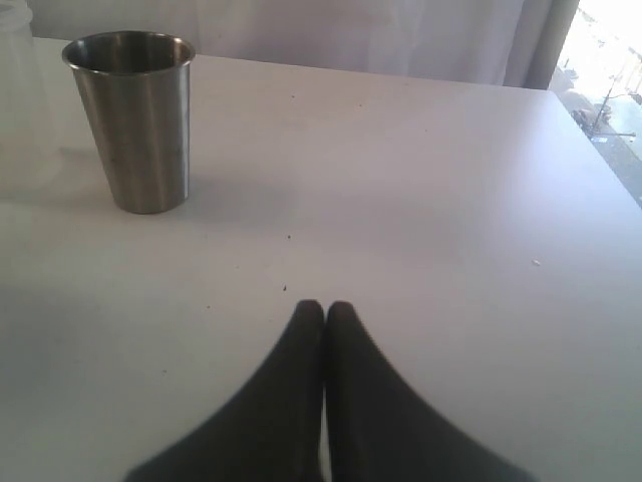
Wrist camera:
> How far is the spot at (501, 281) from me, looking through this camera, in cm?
37.5 cm
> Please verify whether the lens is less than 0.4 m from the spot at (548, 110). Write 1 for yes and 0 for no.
0
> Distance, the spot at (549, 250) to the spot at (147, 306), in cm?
31.6 cm
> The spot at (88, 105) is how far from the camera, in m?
0.353 m
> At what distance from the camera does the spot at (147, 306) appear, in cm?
32.9 cm
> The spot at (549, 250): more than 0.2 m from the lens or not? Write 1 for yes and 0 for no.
1
